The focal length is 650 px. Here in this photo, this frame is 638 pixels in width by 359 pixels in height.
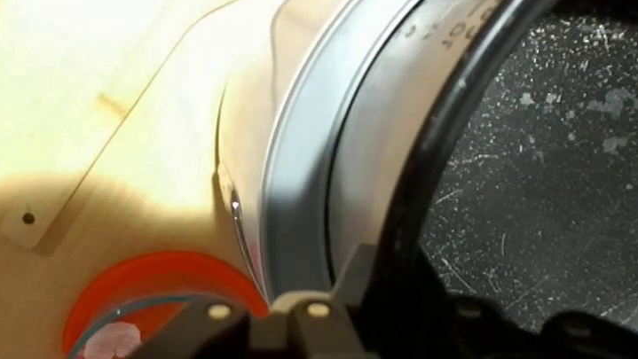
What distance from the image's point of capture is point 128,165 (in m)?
0.438

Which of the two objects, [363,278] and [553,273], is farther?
[553,273]

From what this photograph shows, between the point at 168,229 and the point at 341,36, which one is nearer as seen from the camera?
the point at 341,36

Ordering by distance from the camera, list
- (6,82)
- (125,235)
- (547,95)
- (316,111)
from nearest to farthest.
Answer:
(547,95) < (316,111) < (6,82) < (125,235)

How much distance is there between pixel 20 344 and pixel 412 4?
0.373 m

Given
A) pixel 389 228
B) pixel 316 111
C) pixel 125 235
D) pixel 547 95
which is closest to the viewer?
pixel 389 228

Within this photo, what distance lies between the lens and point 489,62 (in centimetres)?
13.3

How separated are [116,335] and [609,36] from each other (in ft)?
1.186

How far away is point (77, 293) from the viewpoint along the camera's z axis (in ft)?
1.482

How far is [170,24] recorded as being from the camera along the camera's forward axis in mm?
423

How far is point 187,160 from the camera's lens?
17.62 inches

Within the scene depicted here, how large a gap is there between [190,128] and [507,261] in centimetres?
26.4

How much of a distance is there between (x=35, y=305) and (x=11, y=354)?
4.3 centimetres

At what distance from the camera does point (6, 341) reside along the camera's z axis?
1.463 feet

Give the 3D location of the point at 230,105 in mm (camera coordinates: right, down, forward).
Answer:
(-58, -48, 419)

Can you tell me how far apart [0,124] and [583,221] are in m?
0.350

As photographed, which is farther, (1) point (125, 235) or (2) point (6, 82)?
(1) point (125, 235)

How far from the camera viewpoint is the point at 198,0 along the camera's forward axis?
1.389ft

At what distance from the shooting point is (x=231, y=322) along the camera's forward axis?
11.8 centimetres

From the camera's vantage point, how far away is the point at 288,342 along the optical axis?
0.384ft

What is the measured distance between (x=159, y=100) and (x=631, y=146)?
0.294m

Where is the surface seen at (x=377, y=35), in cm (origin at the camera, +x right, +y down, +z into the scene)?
(2.1, -5.2, 24.2)

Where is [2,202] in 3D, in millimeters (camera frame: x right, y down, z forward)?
(-214, 15, 422)
